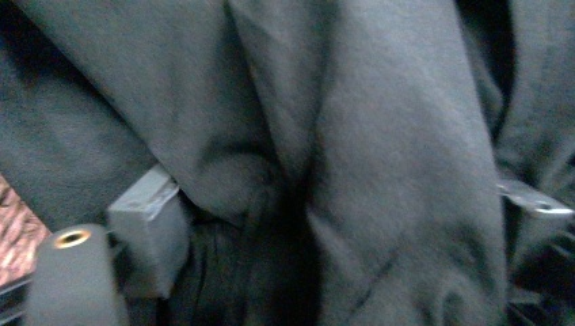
From the camera's viewpoint, the farther of the surface at <406, 223> and the surface at <206, 303> is the surface at <206, 303>.
The actual distance between the surface at <497, 306> and the surface at <406, 223> is close to 1.1 in.
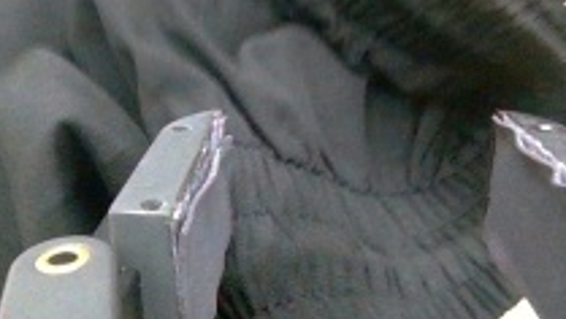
From the camera's viewpoint, the farther of the surface at <329, 317> and the surface at <467, 93> is the surface at <467, 93>.
The actual distance between the surface at <467, 93> and the surface at <250, 14> is close to 2.8 in.
